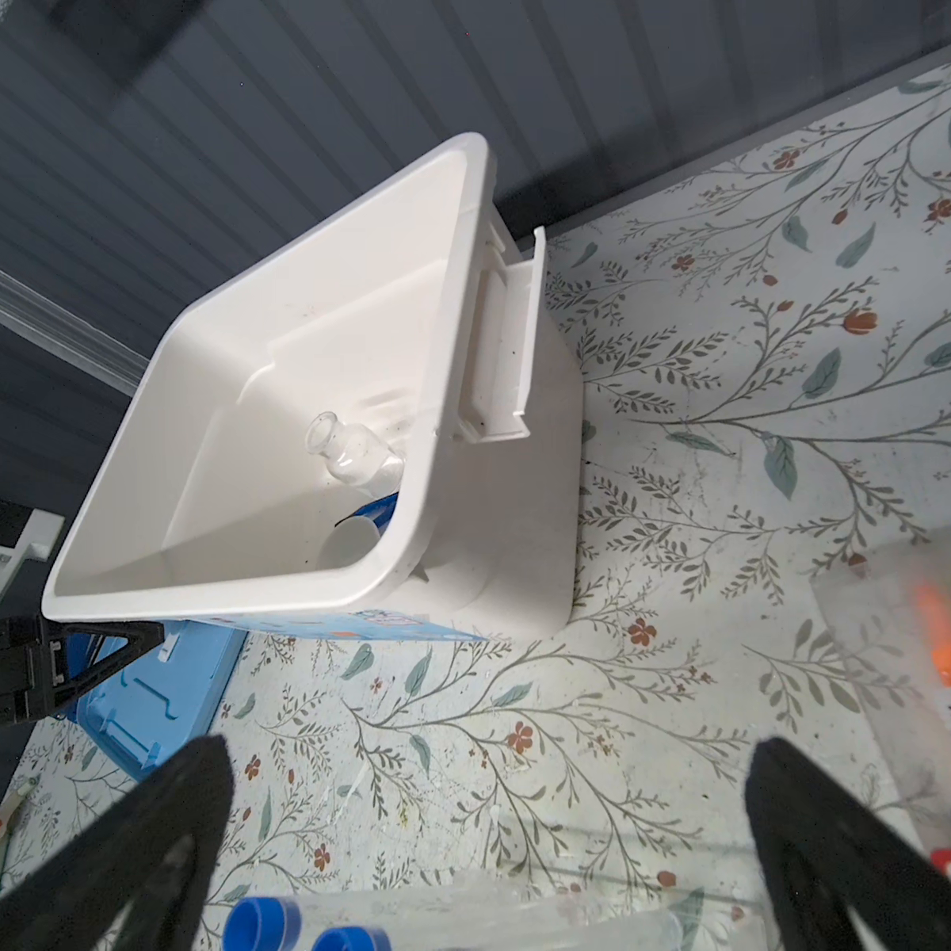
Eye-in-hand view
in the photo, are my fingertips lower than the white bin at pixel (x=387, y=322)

Yes.

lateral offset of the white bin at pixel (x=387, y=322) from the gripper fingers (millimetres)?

Laterally, the white bin at pixel (x=387, y=322) lies away from the gripper tips by 68 mm left.

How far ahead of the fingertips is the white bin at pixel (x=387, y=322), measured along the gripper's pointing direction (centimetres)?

The fingertips would draw even with the white bin at pixel (x=387, y=322) after a forward move of 32.3 cm.

